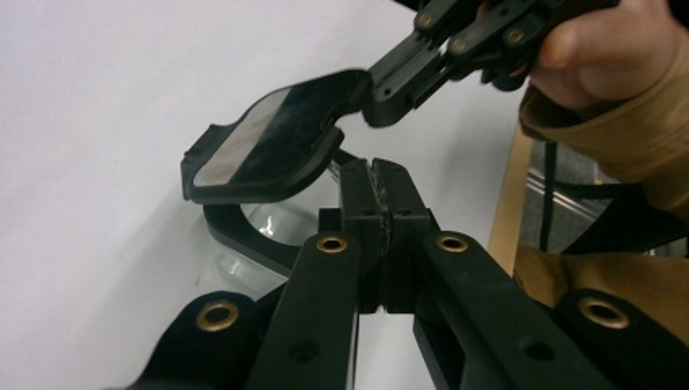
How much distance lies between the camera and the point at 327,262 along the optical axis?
0.236 feet

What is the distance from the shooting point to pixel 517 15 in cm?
14.4

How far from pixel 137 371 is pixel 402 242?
0.183m

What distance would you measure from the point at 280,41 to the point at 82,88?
17.5cm

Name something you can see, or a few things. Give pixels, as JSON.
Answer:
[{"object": "hinged black lid", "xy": [264, 147]}]

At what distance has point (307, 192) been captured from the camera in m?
0.270

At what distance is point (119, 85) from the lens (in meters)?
0.277

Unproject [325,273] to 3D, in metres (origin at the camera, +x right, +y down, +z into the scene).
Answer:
(-0.004, 0.015, 0.069)

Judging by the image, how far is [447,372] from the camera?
69 millimetres

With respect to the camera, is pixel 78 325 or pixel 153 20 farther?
pixel 153 20

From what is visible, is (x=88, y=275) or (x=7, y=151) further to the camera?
(x=7, y=151)

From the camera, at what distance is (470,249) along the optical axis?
7.5cm

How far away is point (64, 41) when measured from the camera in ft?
0.937

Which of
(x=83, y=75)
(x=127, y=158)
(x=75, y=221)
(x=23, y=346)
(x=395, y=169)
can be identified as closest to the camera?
(x=395, y=169)

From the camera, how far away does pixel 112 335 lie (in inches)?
7.61

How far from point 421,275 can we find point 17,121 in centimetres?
30.0

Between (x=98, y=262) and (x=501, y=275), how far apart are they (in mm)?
229

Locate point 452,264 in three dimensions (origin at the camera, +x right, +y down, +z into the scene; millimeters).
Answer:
(21, 14, 70)
